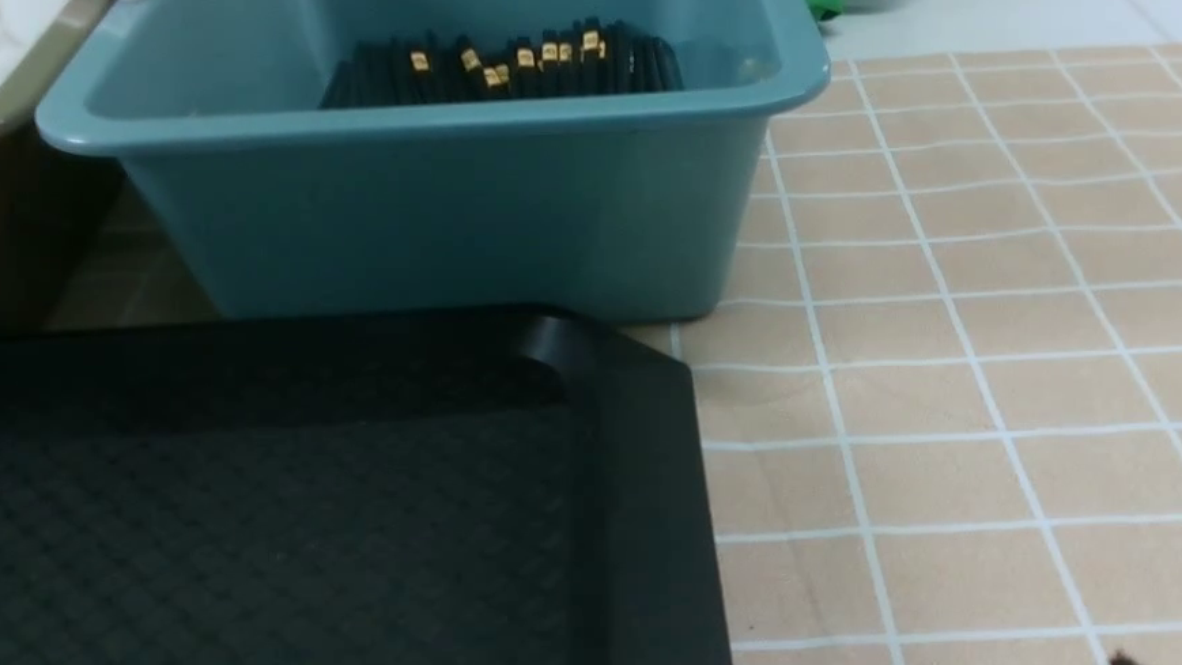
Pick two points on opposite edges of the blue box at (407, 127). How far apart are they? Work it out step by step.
Physical span ≈ 20.0 cm
Opposite edges: (41, 127), (766, 127)
Span in pixels = 766 - 41 = 725 px
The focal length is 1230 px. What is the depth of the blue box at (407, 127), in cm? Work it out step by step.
Depth = focal length × physical span / span in pixels = 1230 × 20.0 / 725 = 33.9 cm
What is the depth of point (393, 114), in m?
0.343
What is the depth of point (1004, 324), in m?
0.418
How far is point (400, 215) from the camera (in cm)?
37.1
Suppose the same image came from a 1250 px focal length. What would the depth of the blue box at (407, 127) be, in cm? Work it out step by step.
Depth = focal length × physical span / span in pixels = 1250 × 20.0 / 725 = 34.5 cm
